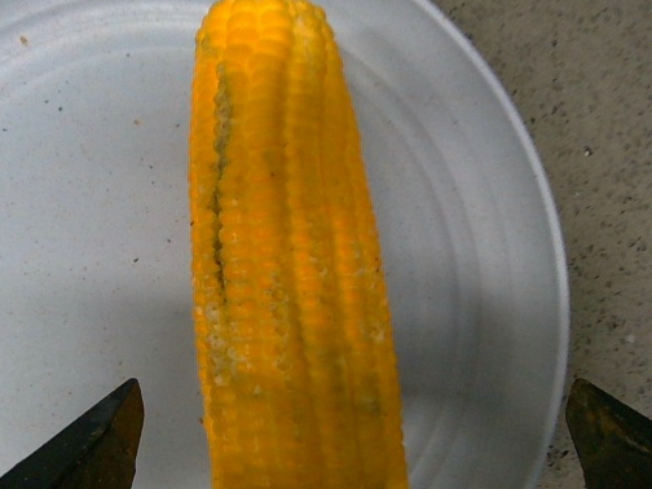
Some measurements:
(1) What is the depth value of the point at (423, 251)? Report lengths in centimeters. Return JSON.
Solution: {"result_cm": 16.1}
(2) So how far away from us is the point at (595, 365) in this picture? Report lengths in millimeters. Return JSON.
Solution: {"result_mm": 177}
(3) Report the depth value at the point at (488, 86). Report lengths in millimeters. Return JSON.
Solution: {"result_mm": 148}
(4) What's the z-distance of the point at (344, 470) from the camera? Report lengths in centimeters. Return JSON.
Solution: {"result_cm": 10.6}
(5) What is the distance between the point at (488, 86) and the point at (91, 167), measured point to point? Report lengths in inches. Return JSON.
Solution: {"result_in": 4.6}
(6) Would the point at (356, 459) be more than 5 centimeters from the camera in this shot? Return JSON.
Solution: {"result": true}
